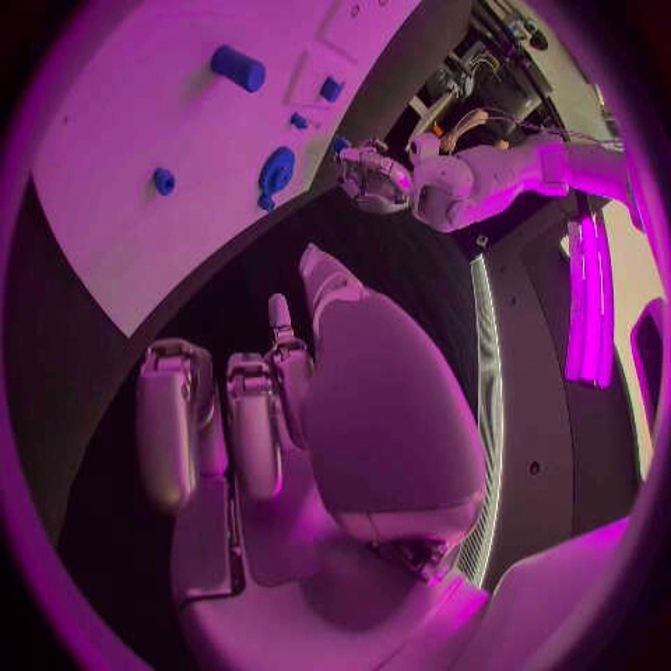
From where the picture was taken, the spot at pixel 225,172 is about 147 millimetres away.
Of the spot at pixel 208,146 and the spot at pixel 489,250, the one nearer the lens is the spot at pixel 208,146.
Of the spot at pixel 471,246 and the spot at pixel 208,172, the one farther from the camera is the spot at pixel 471,246.
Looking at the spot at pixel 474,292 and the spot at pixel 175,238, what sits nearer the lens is the spot at pixel 175,238.
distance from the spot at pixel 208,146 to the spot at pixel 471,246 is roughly 3020 millimetres
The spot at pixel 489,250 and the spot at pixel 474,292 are 771 millimetres apart.
